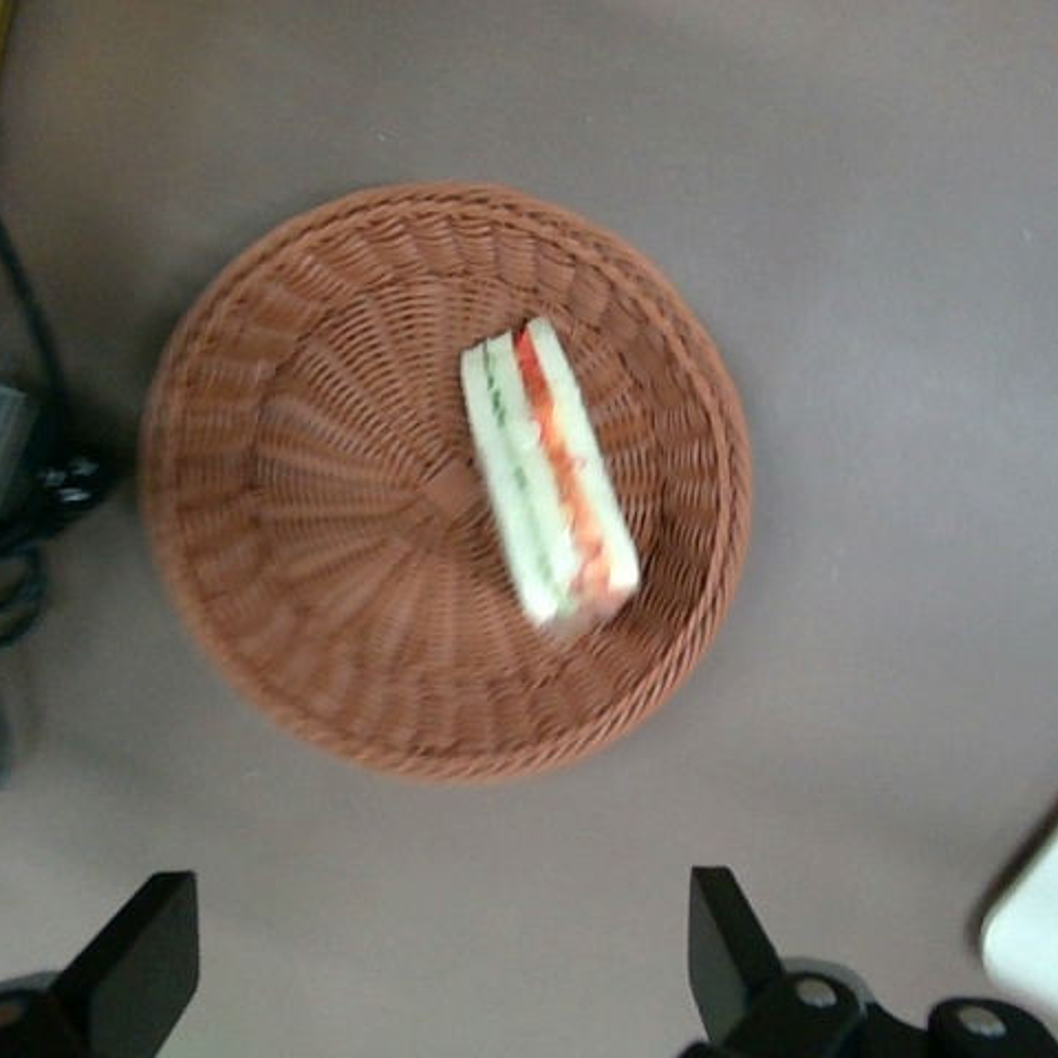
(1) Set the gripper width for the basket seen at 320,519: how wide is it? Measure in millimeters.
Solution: 289 mm
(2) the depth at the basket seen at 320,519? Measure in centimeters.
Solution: 44.9 cm
